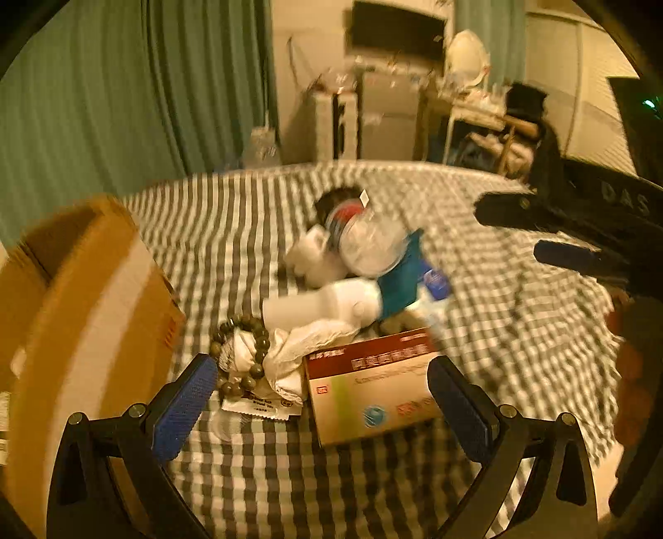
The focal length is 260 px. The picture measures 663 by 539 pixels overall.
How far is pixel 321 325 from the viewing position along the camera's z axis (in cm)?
18.4

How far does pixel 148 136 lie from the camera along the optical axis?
50.48 inches

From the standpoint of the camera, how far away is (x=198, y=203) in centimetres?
36.0

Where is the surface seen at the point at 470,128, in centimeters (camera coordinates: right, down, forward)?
(102.5, -107.3, 130.5)

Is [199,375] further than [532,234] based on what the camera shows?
No

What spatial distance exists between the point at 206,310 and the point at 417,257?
214 mm

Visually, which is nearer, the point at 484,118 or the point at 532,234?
the point at 532,234

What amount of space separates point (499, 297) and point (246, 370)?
0.902ft

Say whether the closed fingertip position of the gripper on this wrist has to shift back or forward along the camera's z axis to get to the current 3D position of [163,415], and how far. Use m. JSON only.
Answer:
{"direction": "back", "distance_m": 0.070}

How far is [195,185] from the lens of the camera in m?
0.365

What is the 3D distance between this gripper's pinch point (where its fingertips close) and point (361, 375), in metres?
0.060

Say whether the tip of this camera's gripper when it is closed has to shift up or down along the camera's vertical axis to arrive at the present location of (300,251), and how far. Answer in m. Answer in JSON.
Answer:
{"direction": "up", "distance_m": 0.065}

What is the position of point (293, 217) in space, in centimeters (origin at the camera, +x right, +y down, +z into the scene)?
(-3.9, -8.9, 33.6)

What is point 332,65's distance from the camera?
1.305 metres

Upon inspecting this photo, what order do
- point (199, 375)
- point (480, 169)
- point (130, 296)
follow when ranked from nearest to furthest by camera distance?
point (199, 375)
point (130, 296)
point (480, 169)

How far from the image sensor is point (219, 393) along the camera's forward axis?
0.188m

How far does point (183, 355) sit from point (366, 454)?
186 mm

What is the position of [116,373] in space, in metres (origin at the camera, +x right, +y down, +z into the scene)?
(-0.133, 0.058, 0.118)

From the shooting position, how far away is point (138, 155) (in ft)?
3.987

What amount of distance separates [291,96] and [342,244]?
1.821 metres

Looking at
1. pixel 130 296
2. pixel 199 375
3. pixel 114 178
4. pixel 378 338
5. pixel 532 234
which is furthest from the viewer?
pixel 114 178

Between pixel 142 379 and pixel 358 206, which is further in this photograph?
pixel 358 206

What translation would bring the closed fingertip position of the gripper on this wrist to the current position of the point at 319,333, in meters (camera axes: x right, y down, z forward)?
(-0.002, 0.000, 0.049)

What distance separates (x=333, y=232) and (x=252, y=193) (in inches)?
7.95

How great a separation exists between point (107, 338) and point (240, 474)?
0.135 m

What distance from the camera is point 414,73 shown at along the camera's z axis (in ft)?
4.319

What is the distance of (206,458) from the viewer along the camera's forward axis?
0.501 ft
